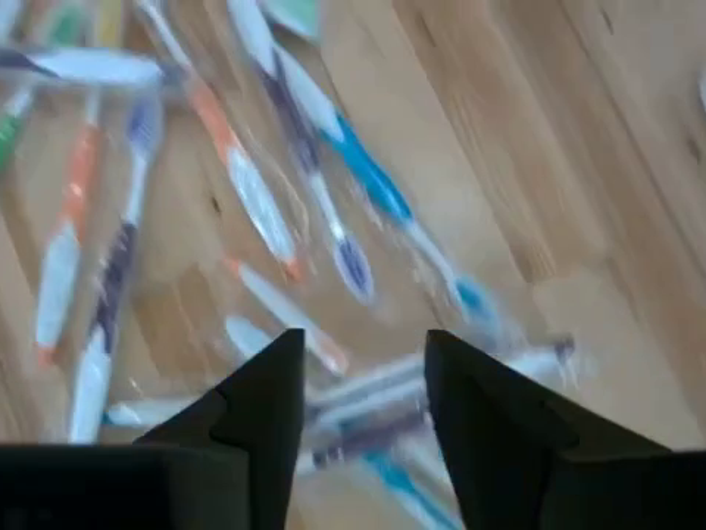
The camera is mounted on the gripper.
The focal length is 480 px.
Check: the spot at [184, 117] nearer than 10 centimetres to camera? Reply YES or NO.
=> NO.
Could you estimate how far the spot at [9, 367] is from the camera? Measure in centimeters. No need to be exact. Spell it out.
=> Twenty-two centimetres.
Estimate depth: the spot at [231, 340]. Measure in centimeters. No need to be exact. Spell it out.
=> Twenty-two centimetres.
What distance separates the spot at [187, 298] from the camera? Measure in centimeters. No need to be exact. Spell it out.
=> Twenty-two centimetres.
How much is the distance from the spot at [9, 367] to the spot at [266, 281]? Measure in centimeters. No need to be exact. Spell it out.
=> Thirteen centimetres.
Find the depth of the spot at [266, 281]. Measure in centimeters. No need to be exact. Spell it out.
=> Twenty-two centimetres.
